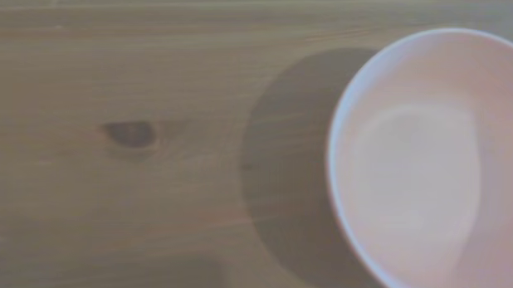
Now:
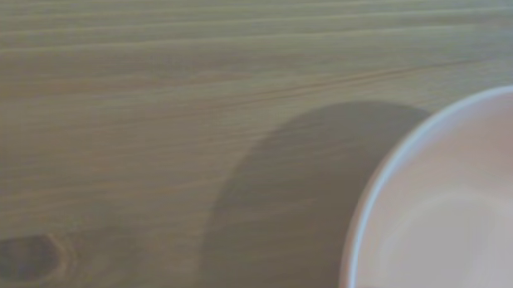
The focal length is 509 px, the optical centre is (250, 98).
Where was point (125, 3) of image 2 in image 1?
out of view
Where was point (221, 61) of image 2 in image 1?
[258, 19]
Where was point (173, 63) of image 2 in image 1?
[226, 19]
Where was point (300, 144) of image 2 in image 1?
[309, 74]
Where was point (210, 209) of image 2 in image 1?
[249, 112]
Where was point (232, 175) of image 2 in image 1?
[264, 92]
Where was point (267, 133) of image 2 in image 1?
[287, 66]
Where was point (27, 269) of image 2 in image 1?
[136, 140]
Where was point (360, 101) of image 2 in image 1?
[352, 48]
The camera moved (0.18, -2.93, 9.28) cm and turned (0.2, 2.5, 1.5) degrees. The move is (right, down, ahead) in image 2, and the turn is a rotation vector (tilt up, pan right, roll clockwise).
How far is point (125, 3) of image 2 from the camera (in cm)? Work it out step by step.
In image 1: out of view, so can't triangulate
Estimated depth ≈ 18.9 cm
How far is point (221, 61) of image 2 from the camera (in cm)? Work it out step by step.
In image 1: (258, 19)
Lens distortion: small
Without the rotation = (258, 19) rotated by (-0.2, -2.5, -1.5) degrees = (234, 21)
Shift in y = 21 − 61 = -40 px
Pixels from centre = 21 − 98 = -77 px
Depth = (focal length × move down − pixels from centre × move ahead) ÷ shift = (509 × (-2.93) − (-77) × 9.28) ÷ (-40) = (-1491.37 − (-714.56)) ÷ (-40) = -776.81 ÷ (-40) = 19.4 cm
